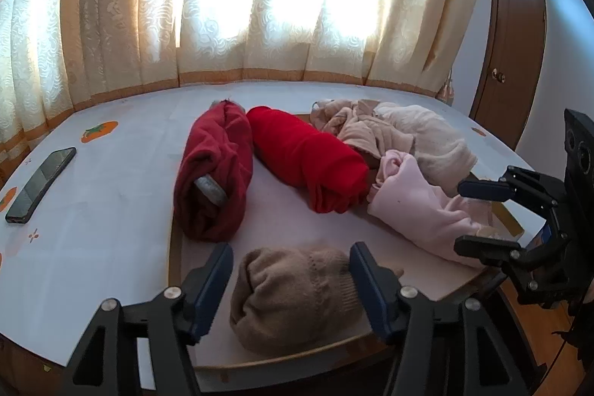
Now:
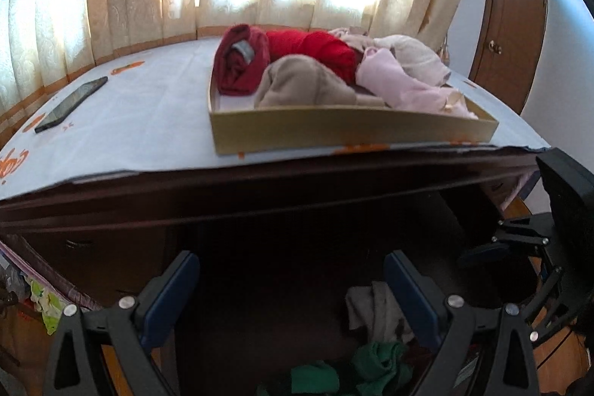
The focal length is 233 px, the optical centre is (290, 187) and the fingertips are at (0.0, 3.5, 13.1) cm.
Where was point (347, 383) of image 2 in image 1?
out of view
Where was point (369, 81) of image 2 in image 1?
[386, 215]
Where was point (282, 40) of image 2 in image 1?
[272, 130]
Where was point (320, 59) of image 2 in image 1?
[322, 186]
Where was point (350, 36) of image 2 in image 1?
[360, 124]
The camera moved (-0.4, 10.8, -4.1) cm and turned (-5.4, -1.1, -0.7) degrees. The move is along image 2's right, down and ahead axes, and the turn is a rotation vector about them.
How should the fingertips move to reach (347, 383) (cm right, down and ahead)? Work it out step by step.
Same point in image 1: out of view, so can't triangulate
Depth by eye: about 13.5 cm
Right of the camera: about 4.6 cm
Down from the camera: about 15.9 cm
From the fingertips = (right, down, depth) - fingertips = (4.6, 15.9, 13.5) - (0.0, 3.5, 13.1) = (4.6, 12.4, 0.4) cm
Would the fingertips close on that exact spot? no
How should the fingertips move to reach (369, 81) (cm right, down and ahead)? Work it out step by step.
Same point in image 1: (386, 215)
Lens distortion: too large to triangulate
Depth by eye: about 19.9 cm
Right of the camera: about 7.6 cm
Down from the camera: about -10.3 cm
From the fingertips = (right, down, depth) - fingertips = (7.6, -10.3, 19.9) - (0.0, 3.5, 13.1) = (7.6, -13.8, 6.8) cm
Would the fingertips close on that exact spot? no
